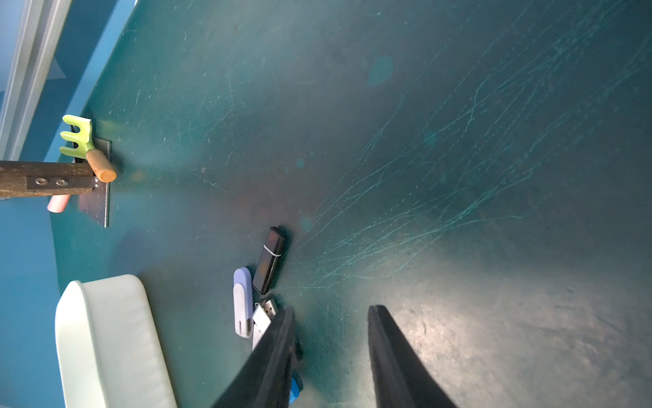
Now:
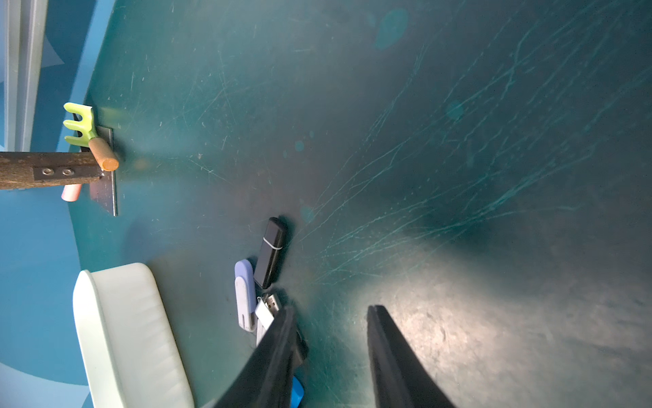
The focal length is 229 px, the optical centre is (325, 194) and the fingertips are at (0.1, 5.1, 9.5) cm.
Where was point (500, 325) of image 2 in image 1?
[469, 316]
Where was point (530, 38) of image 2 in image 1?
[484, 87]
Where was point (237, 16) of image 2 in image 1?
[247, 49]
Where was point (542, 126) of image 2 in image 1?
[495, 153]
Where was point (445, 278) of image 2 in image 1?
[425, 277]
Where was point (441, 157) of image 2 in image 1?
[420, 176]
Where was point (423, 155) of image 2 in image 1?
[406, 173]
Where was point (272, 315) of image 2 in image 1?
[269, 319]
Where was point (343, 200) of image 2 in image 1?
[338, 211]
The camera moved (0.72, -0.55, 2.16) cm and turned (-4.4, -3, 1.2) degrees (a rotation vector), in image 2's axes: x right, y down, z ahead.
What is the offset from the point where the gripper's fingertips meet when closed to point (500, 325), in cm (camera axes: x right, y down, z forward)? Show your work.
Same point in image 1: (469, 316)
Lens distortion: small
Without the rotation = (469, 316) rotated by (4.4, 3, -1.2) degrees = (483, 295)
Parallax in y = 295 − 325 = -30 px
Pixels from centre = 295 − 194 = 101 px
Depth = (focal length × move down − pixels from centre × move ahead) ÷ parallax = (229 × (-0.55) − 101 × 2.16) ÷ (-30) = (-125.95 − 218.16) ÷ (-30) = -344.11 ÷ (-30) = 11.5 cm
Right of the camera ≈ 8.8 cm
Down from the camera ≈ 6.2 cm
From the fingertips = (right, down, depth) − fingertips = (8.8, 6.2, 11.5) − (0.1, 5.1, 9.5) = (8.7, 1.1, 2.0) cm
Between the fingers? no
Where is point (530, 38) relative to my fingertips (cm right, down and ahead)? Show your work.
Same point in image 1: (484, 87)
Lens distortion: small, but non-square pixels can throw off triangulation
Depth ≈ 9.6 cm
Right of the camera ≈ 8.7 cm
Down from the camera ≈ -6.1 cm
From the fingertips = (right, down, depth) − fingertips = (8.7, -6.1, 9.6) − (0.1, 5.1, 9.5) = (8.6, -11.2, 0.1) cm
Between the fingers? no
